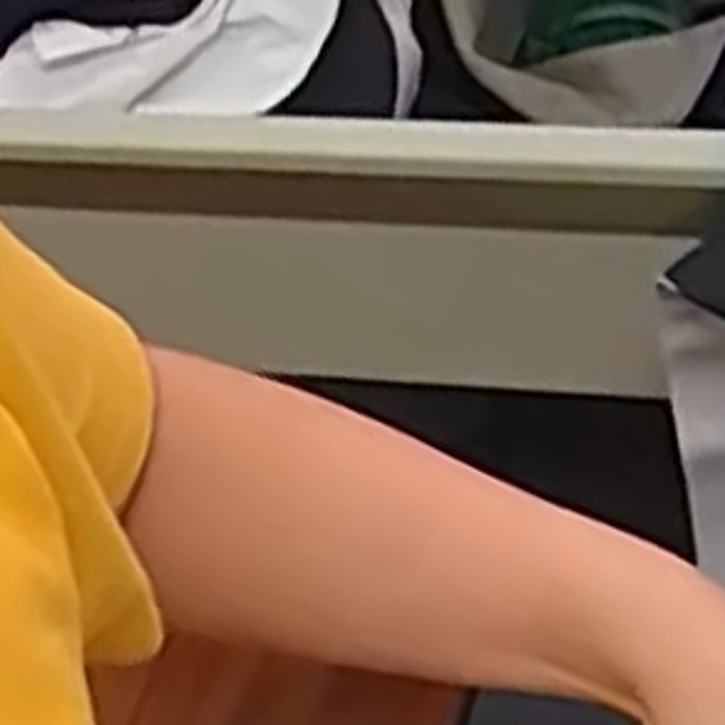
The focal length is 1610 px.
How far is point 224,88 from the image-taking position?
69.7cm

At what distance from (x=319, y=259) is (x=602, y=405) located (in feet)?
0.48

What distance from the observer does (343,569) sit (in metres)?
0.44

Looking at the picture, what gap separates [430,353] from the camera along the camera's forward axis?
0.73m

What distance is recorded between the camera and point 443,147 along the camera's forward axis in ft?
2.06

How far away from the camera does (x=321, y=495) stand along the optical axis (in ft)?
1.47

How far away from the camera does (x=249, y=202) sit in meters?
0.68

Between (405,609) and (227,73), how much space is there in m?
0.33

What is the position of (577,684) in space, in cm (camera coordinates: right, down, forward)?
(5.8, 8.7, 43.1)

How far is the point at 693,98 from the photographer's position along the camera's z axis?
28.65 inches

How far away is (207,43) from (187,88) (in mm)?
22

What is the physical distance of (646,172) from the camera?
618 millimetres

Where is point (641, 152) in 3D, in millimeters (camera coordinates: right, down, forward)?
(107, -80, 616)

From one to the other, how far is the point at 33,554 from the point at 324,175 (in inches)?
14.03

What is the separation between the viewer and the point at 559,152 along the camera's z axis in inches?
24.47

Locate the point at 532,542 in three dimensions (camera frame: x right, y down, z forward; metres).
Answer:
(0.046, 0.048, 0.429)

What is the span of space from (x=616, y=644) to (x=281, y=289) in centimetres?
35.0
